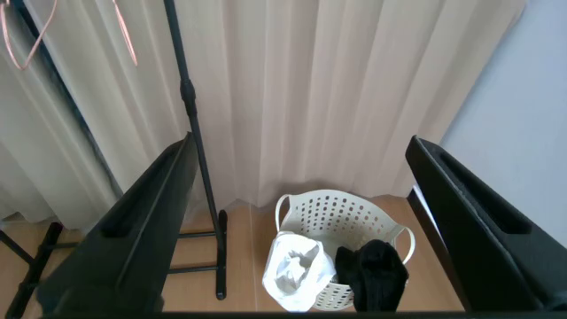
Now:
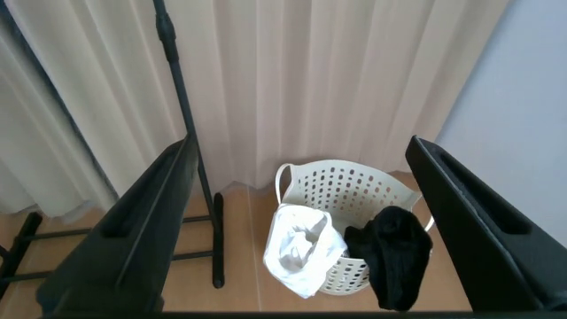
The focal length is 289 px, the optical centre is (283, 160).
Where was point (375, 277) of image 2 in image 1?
[357, 302]
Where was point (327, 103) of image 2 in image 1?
[325, 137]
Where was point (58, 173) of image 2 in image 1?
[79, 189]
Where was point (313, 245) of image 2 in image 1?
[305, 270]
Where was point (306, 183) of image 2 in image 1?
[303, 209]
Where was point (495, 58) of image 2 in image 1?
[476, 107]
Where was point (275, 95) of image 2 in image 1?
[278, 129]
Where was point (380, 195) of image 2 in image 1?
[369, 222]
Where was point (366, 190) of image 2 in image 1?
[357, 217]
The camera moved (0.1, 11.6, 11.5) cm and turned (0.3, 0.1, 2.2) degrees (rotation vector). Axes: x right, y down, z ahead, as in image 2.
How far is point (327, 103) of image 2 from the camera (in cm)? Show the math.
Same point in image 1: (325, 137)
Lens distortion: small
Without the rotation = (325, 137) rotated by (-0.3, -0.1, -2.2) degrees = (324, 137)
Shift in y = 137 - 103 = 34 px
Pixels from centre = 137 - 160 = -23 px
Depth = (focal length * move down - pixels from centre * move ahead) / shift = (289 * 11.6 - (-23) * 11.5) / 34 = (3352.4 - (-264.5)) / 34 = 3616.9 / 34 = 106.4 cm
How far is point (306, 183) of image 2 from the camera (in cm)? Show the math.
Same point in image 1: (303, 209)
Lens distortion: small
Without the rotation = (303, 209) rotated by (-0.3, -0.1, -2.2) degrees = (304, 210)
Shift in y = 210 - 183 = 27 px
Pixels from centre = 210 - 160 = 50 px
Depth = (focal length * move down - pixels from centre * move ahead) / shift = (289 * 11.6 - 50 * 11.5) / 27 = (3352.4 - 575) / 27 = 2777.4 / 27 = 102.9 cm
